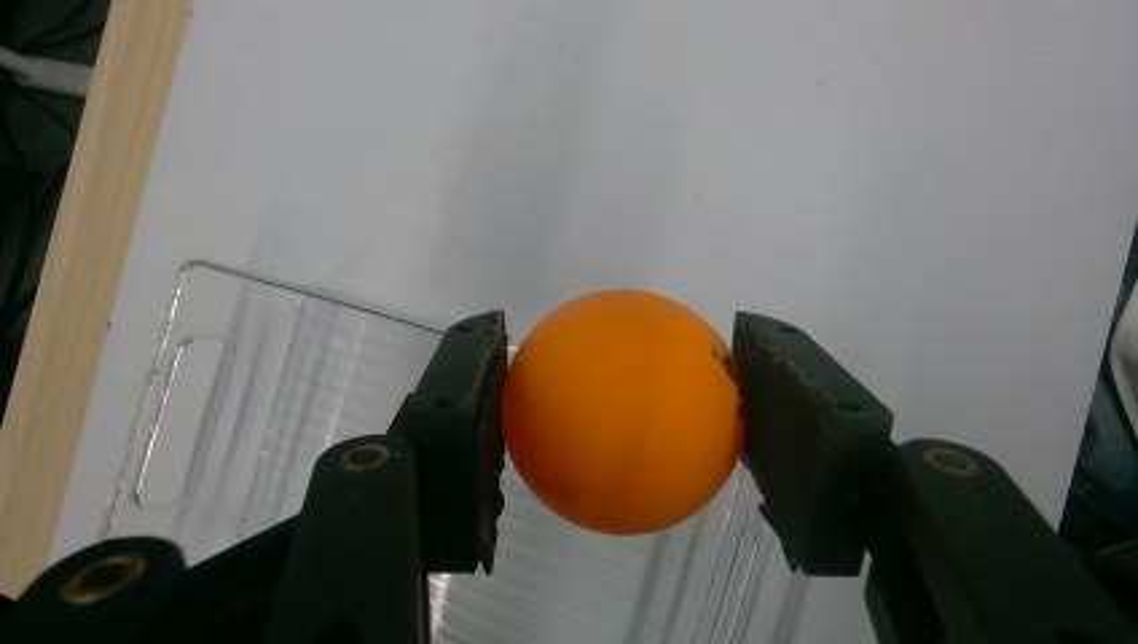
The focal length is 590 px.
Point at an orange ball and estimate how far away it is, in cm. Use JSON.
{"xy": [621, 419], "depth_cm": 7.5}
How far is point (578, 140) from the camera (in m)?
0.294
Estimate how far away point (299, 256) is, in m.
0.330
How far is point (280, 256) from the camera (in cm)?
33.3
